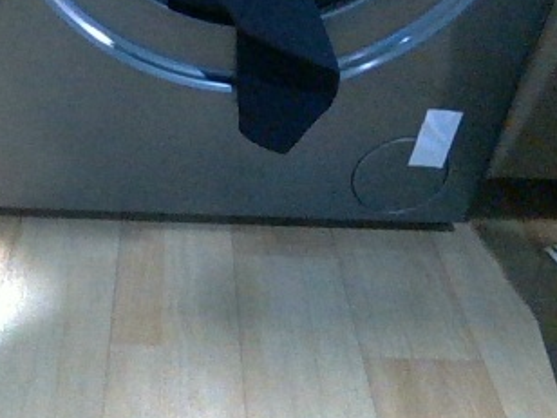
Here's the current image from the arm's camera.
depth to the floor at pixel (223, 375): 77.0cm
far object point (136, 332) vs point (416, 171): point (416, 171)
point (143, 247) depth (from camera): 87.6cm
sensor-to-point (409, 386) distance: 80.1cm
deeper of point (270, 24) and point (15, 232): point (15, 232)
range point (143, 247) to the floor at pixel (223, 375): 19.5cm
